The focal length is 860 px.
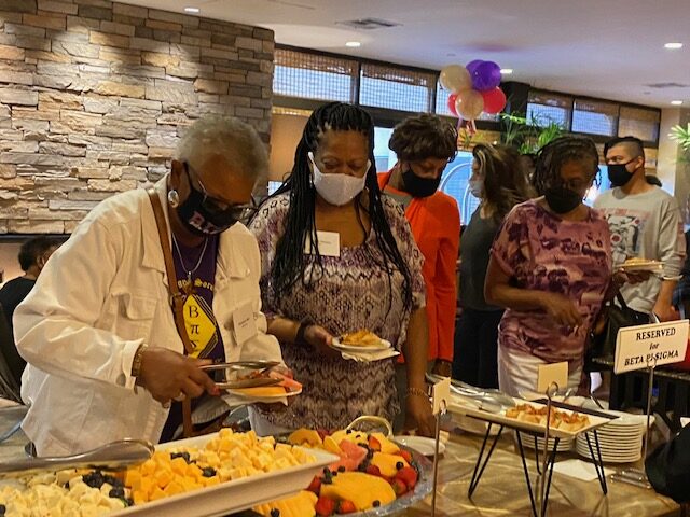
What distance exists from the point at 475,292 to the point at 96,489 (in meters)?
3.09

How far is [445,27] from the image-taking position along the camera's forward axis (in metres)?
6.37

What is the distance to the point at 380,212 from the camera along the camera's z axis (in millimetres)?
2121

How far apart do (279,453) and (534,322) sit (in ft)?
4.13

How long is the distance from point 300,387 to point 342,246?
1.71 ft

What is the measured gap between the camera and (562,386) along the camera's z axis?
174 centimetres

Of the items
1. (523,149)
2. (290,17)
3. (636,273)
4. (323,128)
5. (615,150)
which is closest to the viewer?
(323,128)

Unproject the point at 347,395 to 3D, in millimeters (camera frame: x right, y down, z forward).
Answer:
(6, 321, 2016)

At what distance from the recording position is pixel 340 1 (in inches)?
215

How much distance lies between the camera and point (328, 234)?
6.63 ft

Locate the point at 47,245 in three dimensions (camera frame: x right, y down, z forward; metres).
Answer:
(-1.29, -0.06, 3.75)

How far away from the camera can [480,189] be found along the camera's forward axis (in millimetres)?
4070

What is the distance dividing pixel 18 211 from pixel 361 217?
3.97 meters

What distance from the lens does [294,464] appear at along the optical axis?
4.17 feet

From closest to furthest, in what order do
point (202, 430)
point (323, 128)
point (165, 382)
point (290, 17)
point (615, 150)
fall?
point (165, 382)
point (202, 430)
point (323, 128)
point (615, 150)
point (290, 17)

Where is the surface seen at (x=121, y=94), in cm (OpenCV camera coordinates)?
(-150, -110, 580)

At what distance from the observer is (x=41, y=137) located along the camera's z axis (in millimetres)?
5492

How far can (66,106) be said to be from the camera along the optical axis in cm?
557

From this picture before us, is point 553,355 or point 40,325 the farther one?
point 553,355

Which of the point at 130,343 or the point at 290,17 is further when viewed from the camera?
the point at 290,17

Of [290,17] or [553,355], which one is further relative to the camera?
[290,17]

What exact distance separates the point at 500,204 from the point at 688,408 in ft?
6.18

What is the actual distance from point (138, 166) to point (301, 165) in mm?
4124
